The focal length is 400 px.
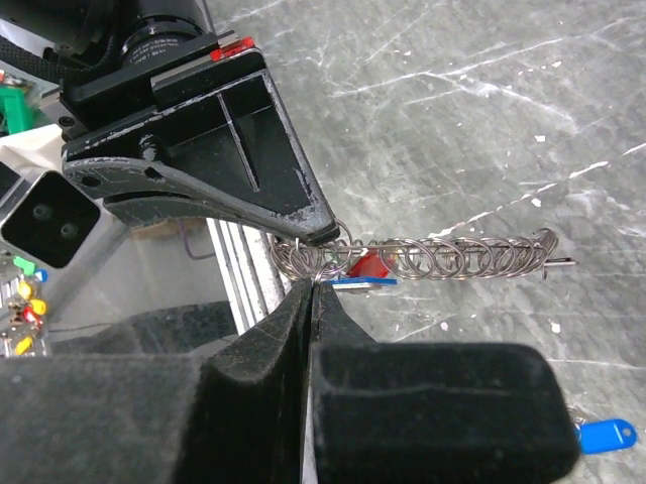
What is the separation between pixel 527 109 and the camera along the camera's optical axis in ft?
1.21

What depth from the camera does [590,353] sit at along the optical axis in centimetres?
33.0

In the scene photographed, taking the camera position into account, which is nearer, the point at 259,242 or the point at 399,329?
the point at 399,329

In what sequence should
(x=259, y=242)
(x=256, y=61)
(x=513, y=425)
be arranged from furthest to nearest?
(x=259, y=242) → (x=256, y=61) → (x=513, y=425)

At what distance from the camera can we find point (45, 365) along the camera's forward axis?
0.03 m

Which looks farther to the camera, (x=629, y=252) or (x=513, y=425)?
(x=629, y=252)

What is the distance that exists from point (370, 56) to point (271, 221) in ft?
1.16

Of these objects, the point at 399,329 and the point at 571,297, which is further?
the point at 399,329

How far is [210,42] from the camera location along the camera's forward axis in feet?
0.56

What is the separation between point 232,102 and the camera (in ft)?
0.58

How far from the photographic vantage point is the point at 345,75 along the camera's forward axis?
1.484 feet

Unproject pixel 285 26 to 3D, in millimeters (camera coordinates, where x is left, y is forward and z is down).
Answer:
(57, 495, -267)

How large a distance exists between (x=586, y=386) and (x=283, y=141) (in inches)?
12.92

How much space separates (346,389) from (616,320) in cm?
37.7

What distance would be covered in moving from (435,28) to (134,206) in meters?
0.36

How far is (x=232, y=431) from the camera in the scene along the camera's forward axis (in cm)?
4.3

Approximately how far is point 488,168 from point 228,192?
0.956 feet

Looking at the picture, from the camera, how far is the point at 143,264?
1.852 feet

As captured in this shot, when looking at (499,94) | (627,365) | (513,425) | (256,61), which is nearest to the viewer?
(513,425)

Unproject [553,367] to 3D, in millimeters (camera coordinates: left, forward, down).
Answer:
(-193, 340, 111)

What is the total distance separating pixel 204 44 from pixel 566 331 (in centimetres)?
34.9

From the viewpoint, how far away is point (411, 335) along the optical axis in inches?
15.52

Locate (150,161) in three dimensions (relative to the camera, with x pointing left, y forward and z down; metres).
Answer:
(0.076, 0.166, -0.033)
